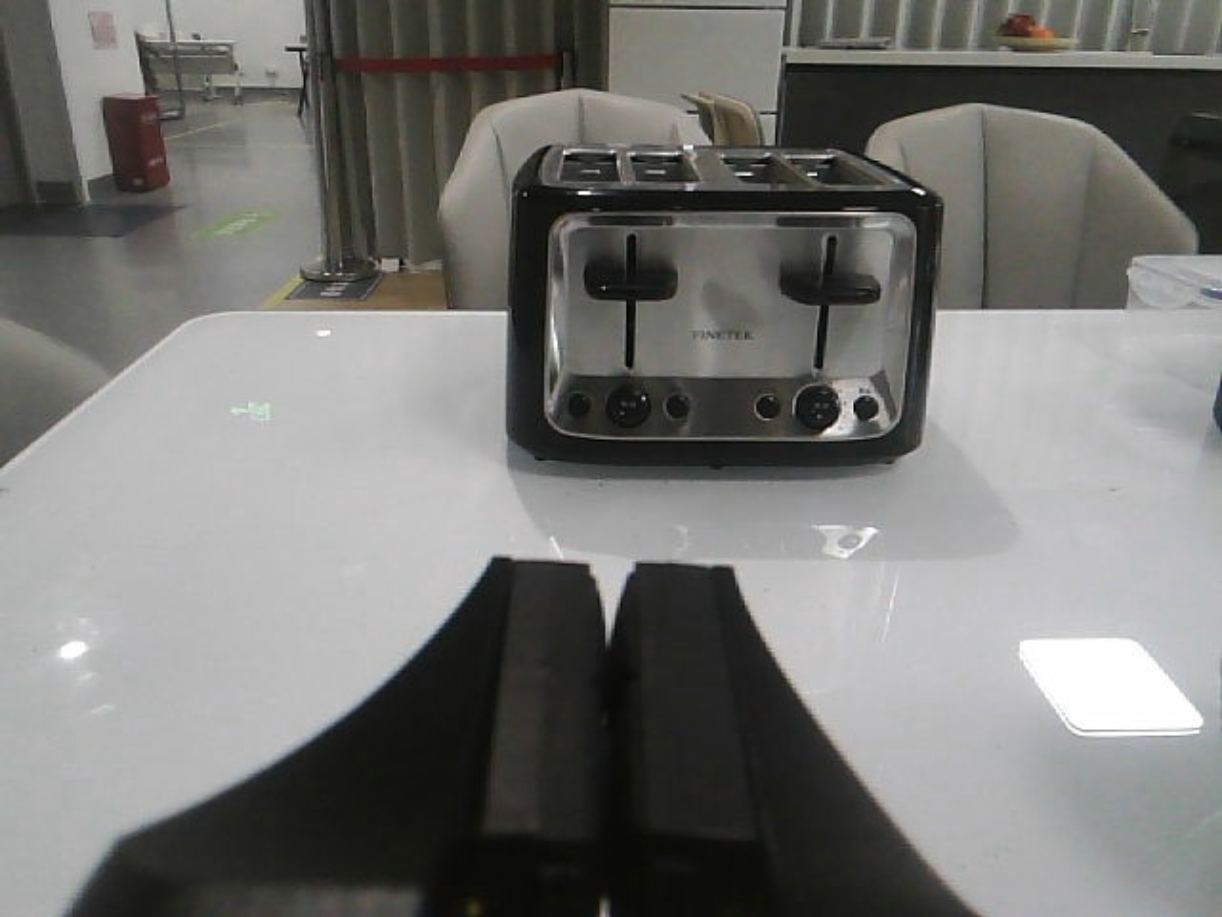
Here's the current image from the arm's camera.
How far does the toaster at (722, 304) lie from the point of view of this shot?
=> Around 548 millimeters.
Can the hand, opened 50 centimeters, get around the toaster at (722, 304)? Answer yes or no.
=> Yes
